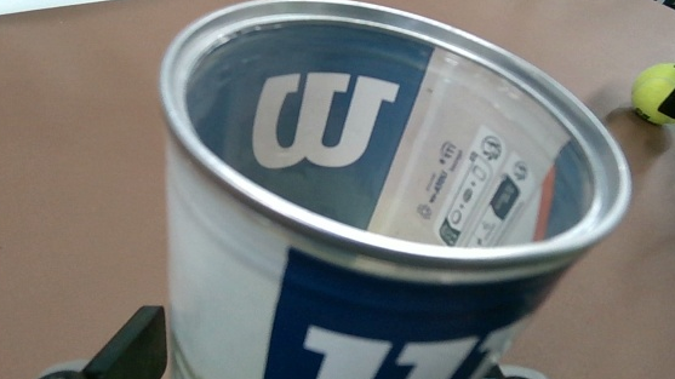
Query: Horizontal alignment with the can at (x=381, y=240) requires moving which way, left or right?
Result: right
